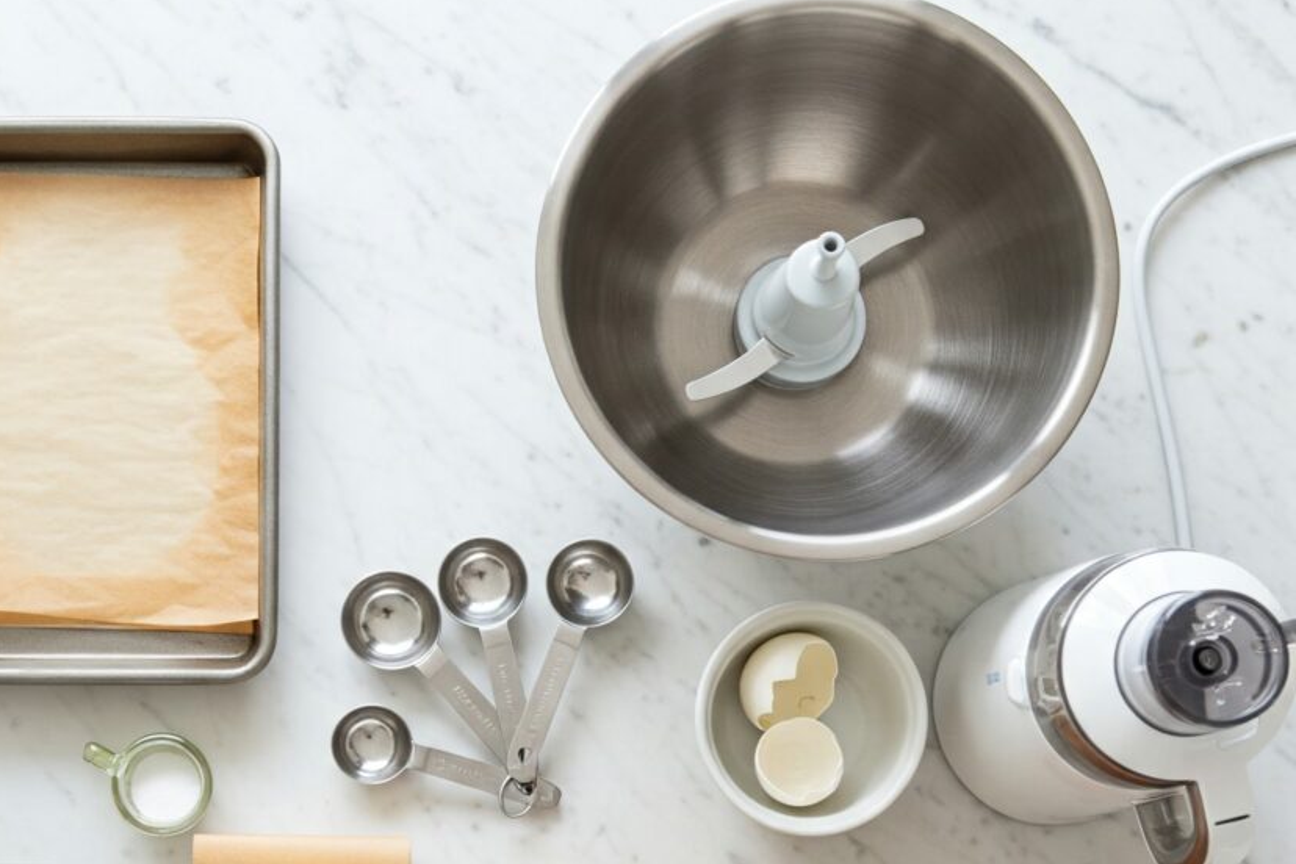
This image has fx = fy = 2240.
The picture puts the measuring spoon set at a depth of 115.6 centimetres.
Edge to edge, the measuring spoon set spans 14.6 centimetres.
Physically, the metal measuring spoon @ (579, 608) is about 12.9 centimetres in length.
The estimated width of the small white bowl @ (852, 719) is 11.6 centimetres.
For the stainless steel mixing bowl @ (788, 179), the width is 28.1 centimetres.
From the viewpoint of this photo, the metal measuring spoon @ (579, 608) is 115.5 centimetres away.
